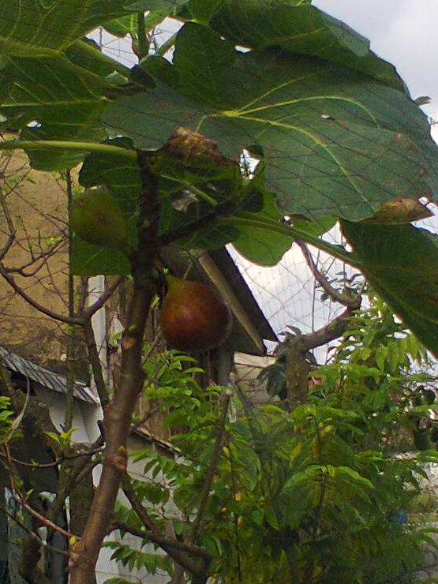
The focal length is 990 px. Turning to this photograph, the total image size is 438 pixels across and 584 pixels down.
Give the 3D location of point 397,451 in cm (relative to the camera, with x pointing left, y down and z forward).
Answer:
(-83, 75, 463)

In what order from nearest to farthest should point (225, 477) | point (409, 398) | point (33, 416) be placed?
1. point (33, 416)
2. point (225, 477)
3. point (409, 398)

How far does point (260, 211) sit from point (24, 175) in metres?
4.67

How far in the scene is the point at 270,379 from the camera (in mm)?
9318

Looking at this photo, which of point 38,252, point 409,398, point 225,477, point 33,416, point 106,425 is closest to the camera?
point 106,425

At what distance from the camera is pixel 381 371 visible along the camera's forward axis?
3.88 m

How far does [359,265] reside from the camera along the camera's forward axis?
992 millimetres

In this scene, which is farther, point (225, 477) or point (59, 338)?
point (59, 338)

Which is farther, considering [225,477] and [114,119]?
[225,477]

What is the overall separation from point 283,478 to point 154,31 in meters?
2.53

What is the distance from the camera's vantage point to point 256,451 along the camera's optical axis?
3.50 meters

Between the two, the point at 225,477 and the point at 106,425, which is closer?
the point at 106,425

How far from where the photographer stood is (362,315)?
161 inches

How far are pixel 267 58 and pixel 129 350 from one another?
1.14 feet

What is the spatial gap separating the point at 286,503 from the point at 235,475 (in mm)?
209

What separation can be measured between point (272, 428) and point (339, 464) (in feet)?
0.98

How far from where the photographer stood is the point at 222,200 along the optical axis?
3.57 feet

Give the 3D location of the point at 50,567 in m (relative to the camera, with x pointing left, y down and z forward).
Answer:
(0.85, 1.39, 4.85)

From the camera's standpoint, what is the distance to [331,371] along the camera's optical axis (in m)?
3.82

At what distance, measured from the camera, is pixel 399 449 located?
4.62 meters

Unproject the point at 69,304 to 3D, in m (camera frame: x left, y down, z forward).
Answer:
(0.35, 0.03, 2.30)

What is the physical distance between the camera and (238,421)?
361cm

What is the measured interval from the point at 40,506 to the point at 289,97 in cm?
180
